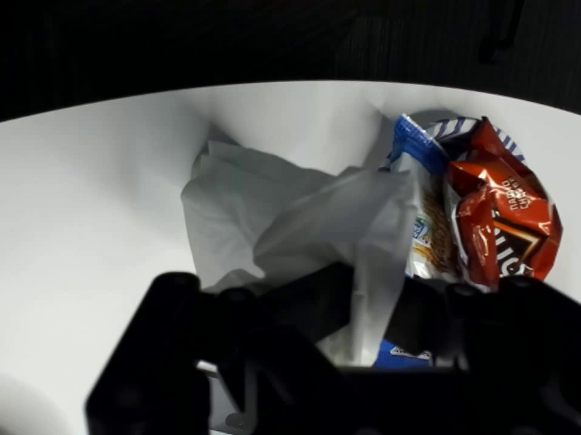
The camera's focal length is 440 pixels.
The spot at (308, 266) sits 15.2 centimeters from the camera.
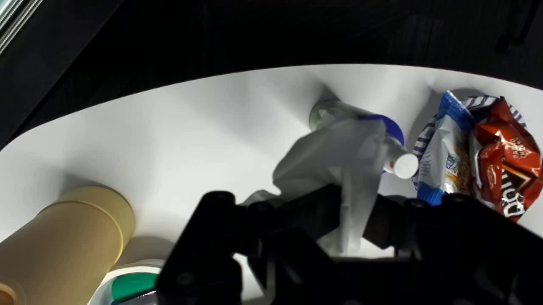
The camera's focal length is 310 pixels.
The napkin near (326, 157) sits 15.3 centimeters from the camera.
